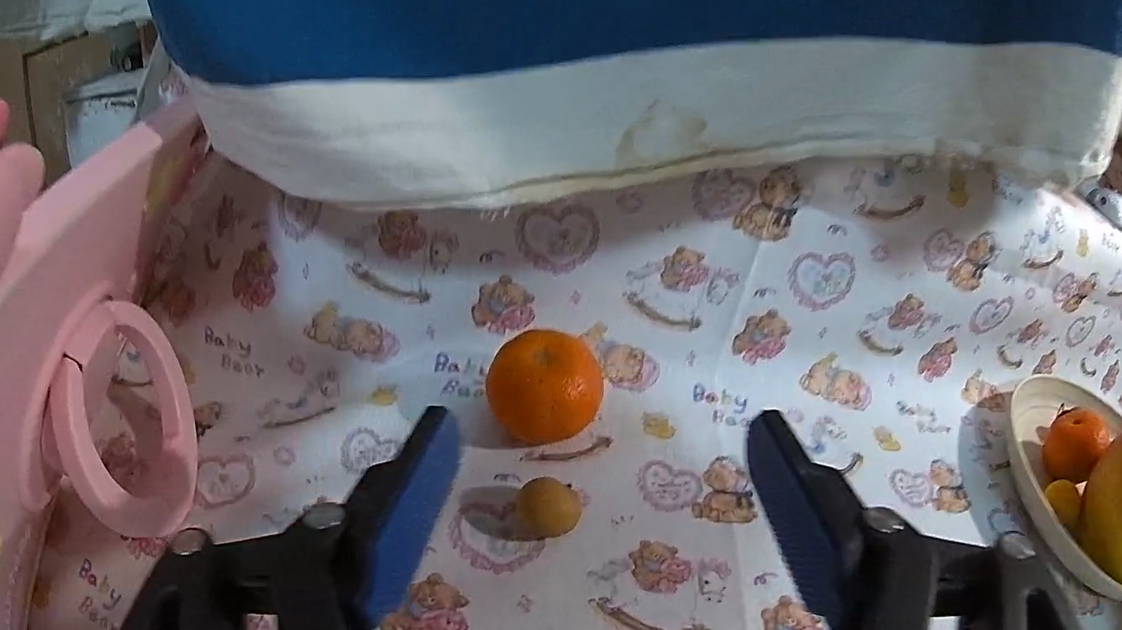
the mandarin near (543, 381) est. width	4.9 centimetres
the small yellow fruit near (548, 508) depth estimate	16.8 centimetres
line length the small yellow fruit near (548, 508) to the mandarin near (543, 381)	5.2 centimetres
